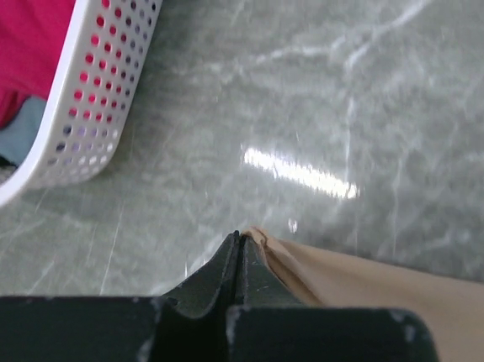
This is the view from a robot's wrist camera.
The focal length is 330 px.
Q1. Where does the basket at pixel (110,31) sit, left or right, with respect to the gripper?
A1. Left.

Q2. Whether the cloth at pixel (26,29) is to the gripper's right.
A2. No.

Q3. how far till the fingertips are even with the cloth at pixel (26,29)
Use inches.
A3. About 5.4 inches.

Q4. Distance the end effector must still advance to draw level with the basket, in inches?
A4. About 5.4 inches.

